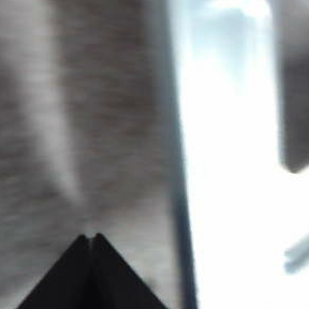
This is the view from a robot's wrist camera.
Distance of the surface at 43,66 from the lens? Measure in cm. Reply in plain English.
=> Seen from the camera, the surface at 43,66 lies at a depth of 11.6 cm.
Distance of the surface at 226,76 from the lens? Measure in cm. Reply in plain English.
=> Seen from the camera, the surface at 226,76 lies at a depth of 10.9 cm.
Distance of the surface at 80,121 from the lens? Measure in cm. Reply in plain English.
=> Seen from the camera, the surface at 80,121 lies at a depth of 12.6 cm.
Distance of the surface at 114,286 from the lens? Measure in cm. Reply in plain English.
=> Seen from the camera, the surface at 114,286 lies at a depth of 9.4 cm.
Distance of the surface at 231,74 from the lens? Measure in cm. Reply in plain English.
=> Seen from the camera, the surface at 231,74 lies at a depth of 11.0 cm.
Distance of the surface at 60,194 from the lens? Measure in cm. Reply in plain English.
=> Seen from the camera, the surface at 60,194 lies at a depth of 12.4 cm.
